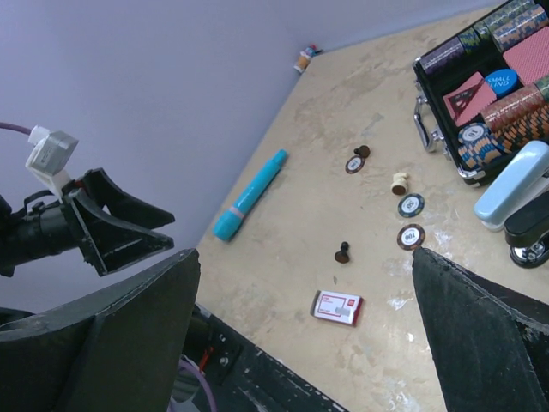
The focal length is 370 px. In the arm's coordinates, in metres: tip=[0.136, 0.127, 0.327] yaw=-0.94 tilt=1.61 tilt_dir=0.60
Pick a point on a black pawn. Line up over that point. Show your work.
Black pawn: at (340, 257)
Where the gripper would land: below the picture
Offset right in the picture ≈ -0.149 m
Offset up in the picture ≈ 0.262 m
Picture right, in the arm's axes = (cos(yaw), sin(yaw)) = (cos(-0.94), sin(-0.94)) = (0.590, -0.808)
Picture up, in the arm's axes = (-sin(yaw), cos(yaw)) = (0.808, 0.590)
Move = offset right × picture right + offset up × picture up = -0.149 × (0.590, -0.808) + 0.262 × (0.808, 0.590) = (0.124, 0.275) m
Target = tip + move = (0.136, 0.127) + (0.124, 0.275) = (0.260, 0.402) m
Length of the move = √(0.124² + 0.275²) = 0.302 m
Lined up already (within 0.02 m)? 0.302 ≥ 0.02, so no
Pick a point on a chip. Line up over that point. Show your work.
Chip: at (412, 203)
Where the gripper would land: below the picture
Offset right in the picture ≈ -0.027 m
Offset up in the picture ≈ 0.303 m
Picture right, in the arm's axes = (cos(yaw), sin(yaw)) = (cos(-0.94), sin(-0.94)) = (0.590, -0.808)
Picture up, in the arm's axes = (-sin(yaw), cos(yaw)) = (0.808, 0.590)
Move = offset right × picture right + offset up × picture up = -0.027 × (0.590, -0.808) + 0.303 × (0.808, 0.590) = (0.229, 0.201) m
Target = tip + move = (0.136, 0.127) + (0.229, 0.201) = (0.365, 0.328) m
Length of the move = √(0.229² + 0.201²) = 0.305 m
Lined up already (within 0.02 m)? 0.305 ≥ 0.02, so no
